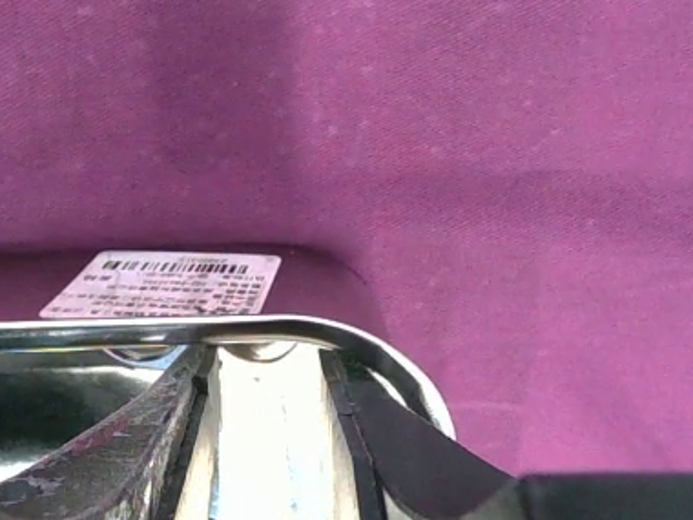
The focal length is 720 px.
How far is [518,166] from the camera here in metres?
0.151

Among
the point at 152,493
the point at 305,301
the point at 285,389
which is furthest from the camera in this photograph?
the point at 285,389

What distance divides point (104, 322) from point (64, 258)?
4.0cm

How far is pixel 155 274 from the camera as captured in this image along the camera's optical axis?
13.5cm

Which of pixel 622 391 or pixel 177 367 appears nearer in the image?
pixel 177 367

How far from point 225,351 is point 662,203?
0.327ft

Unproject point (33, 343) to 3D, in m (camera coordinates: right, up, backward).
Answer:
(-0.050, -0.013, -0.111)

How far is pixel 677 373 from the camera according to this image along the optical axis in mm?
175

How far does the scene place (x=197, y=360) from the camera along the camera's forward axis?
12.8 centimetres

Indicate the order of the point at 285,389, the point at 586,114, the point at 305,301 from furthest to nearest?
1. the point at 285,389
2. the point at 586,114
3. the point at 305,301

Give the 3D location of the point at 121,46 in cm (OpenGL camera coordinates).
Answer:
(-4.3, 4.1, -13.3)

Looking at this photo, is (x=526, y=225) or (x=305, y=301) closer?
(x=305, y=301)

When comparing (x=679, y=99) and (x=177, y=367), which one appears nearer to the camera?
(x=177, y=367)

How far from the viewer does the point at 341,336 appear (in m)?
0.118

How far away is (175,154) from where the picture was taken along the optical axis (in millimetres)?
143

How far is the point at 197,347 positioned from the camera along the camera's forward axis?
13.3 cm

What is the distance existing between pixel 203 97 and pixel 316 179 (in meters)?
0.028

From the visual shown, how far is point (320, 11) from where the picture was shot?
0.437 feet

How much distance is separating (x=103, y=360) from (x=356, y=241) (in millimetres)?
65

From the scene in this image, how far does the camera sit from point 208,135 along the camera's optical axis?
0.142 metres

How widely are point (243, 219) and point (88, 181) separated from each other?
0.108 feet

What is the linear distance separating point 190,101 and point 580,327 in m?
0.100

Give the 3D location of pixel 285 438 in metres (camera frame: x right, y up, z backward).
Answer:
(-0.015, -0.043, -0.173)
